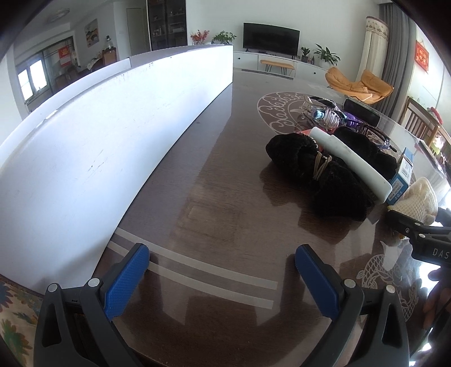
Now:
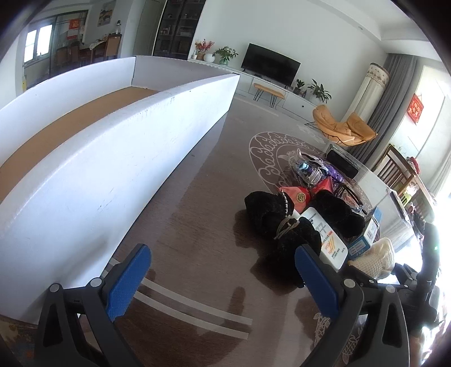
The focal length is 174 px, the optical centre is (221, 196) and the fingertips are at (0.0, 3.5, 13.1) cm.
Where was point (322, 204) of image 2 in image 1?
[344, 138]
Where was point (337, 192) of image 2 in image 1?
[359, 130]
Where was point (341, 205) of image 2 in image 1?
[365, 141]
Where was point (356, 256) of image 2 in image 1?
[395, 200]
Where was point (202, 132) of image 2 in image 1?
[205, 101]
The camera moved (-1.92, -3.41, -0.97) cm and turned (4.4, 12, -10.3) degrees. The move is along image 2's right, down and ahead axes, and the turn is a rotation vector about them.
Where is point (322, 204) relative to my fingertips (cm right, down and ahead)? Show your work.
Same point in image 1: (344, 138)
Lens distortion: too large to triangulate
Estimated depth ≈ 18.4 cm
Right of the camera ≈ 12.1 cm
Down from the camera ≈ 1.0 cm
From the fingertips = (right, down, depth) - fingertips = (12.1, 1.0, 18.4) - (0.0, 3.5, 13.1) = (12.1, -2.5, 5.3) cm
If I closed now, would that point be between the fingertips? no
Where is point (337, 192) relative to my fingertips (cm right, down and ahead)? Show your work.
Same point in image 1: (359, 130)
Lens distortion: too large to triangulate
Estimated depth ≈ 23.4 cm
Right of the camera ≈ 18.6 cm
Down from the camera ≈ -0.7 cm
From the fingertips = (right, down, depth) - fingertips = (18.6, -0.7, 23.4) - (0.0, 3.5, 13.1) = (18.6, -4.2, 10.3) cm
If I closed now, would that point be between the fingertips? no
